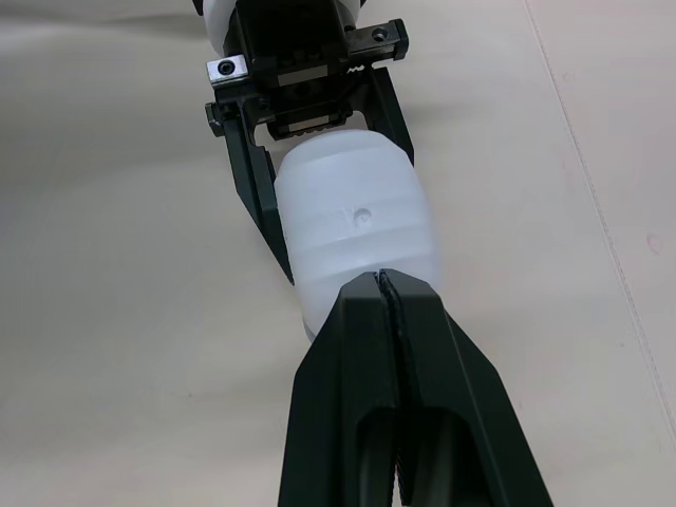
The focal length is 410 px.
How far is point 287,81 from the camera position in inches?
5.83

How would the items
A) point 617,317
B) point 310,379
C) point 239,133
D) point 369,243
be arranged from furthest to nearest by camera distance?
point 617,317 > point 239,133 > point 369,243 > point 310,379

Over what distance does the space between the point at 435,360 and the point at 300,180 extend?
2.80 inches

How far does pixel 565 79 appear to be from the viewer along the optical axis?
0.243 metres

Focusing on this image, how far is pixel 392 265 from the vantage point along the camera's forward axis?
0.109 metres

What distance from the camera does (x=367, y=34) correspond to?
0.150 meters

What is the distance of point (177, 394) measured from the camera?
17.0 centimetres

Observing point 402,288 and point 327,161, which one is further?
point 327,161

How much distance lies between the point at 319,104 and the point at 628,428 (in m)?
0.208

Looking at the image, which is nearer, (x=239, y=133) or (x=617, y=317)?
(x=239, y=133)

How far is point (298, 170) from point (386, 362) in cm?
7.2

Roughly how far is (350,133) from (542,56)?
19.3 centimetres

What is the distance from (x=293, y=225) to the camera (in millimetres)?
117

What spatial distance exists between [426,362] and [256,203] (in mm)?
100

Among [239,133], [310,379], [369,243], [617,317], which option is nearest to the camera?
[310,379]

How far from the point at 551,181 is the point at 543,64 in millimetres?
76

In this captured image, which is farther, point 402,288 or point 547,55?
point 547,55

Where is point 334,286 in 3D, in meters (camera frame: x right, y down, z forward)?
(-0.002, 0.008, 0.108)

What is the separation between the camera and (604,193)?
0.740 feet

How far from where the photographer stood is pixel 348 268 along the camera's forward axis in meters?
0.106

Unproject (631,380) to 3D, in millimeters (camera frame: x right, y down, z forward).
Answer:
(142, 61, 202)

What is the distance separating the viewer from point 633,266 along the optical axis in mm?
216

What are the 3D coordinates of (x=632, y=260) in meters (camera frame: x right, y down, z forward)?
(0.153, 0.002, 0.217)
